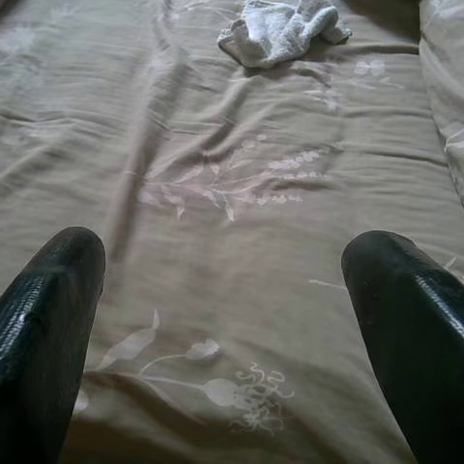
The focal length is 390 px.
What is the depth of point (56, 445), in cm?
7.2
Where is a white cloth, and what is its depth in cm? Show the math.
Position in the image: (273, 33)
Edge pixels: (220, 34), (350, 34)
Apparent size = 350 − 220 = 130 px
Actual size ≈ 19.6 cm
Depth = focal length × actual size / apparent size = 390 × 19.6 / 130 = 58.8 cm
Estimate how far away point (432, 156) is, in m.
0.452
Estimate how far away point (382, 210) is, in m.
0.417
